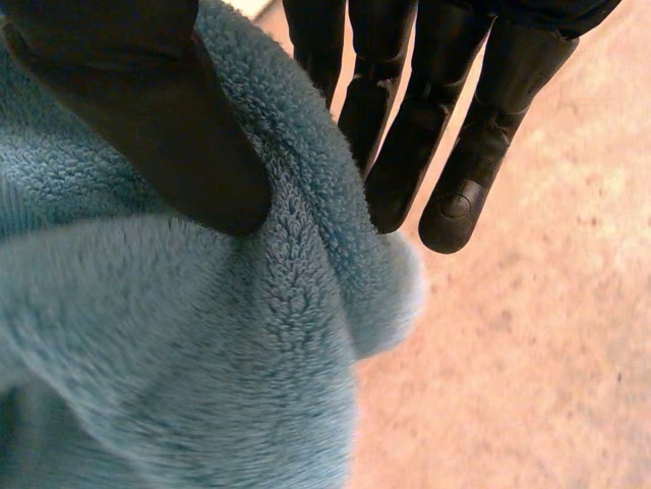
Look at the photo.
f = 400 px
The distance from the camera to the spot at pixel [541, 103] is 60.5 cm.
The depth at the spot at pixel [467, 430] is 54.2 cm.
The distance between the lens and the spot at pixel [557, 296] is 53.8 cm.
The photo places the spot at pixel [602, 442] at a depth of 48.5 cm.
